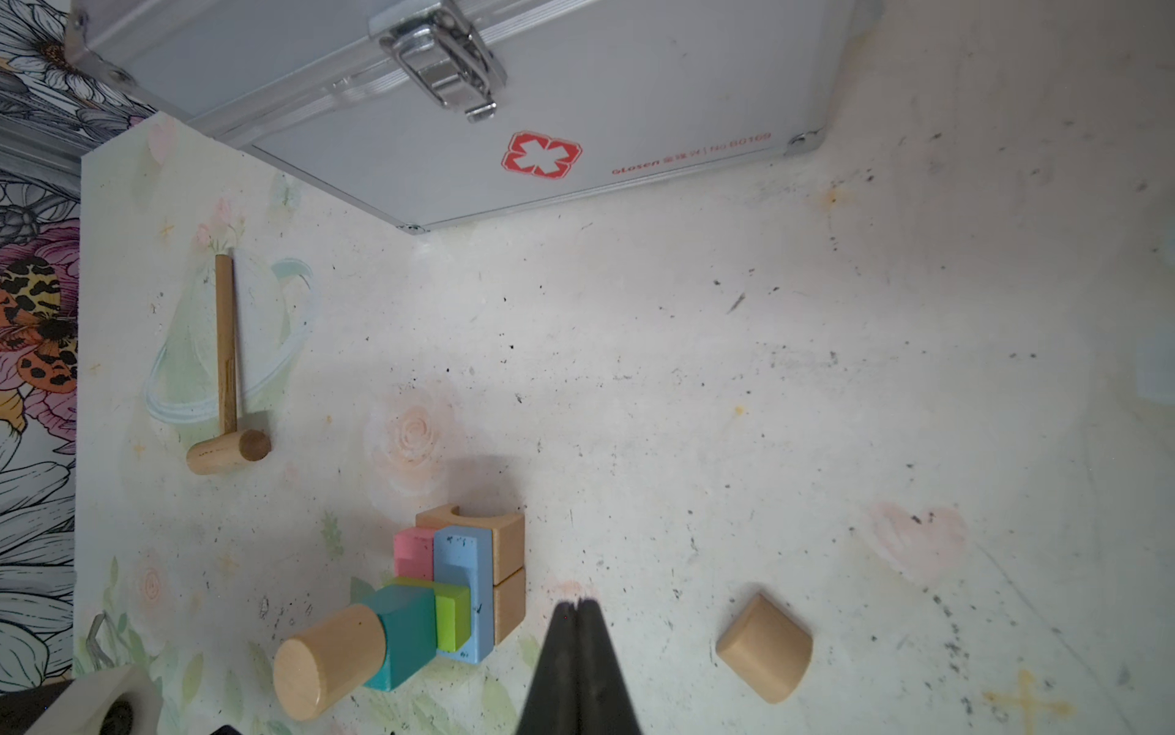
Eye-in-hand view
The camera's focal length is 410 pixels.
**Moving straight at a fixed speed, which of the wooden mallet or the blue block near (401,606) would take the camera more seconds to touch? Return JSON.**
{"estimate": "the wooden mallet"}

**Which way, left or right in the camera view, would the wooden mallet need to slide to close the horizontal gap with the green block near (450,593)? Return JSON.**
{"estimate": "right"}

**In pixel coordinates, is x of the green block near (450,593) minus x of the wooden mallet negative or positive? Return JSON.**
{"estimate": "positive"}

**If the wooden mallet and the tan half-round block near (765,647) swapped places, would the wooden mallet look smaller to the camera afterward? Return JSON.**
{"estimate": "no"}

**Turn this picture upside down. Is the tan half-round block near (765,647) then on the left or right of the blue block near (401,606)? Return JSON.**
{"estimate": "left"}

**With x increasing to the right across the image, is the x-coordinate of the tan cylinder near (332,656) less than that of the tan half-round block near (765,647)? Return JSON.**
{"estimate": "yes"}

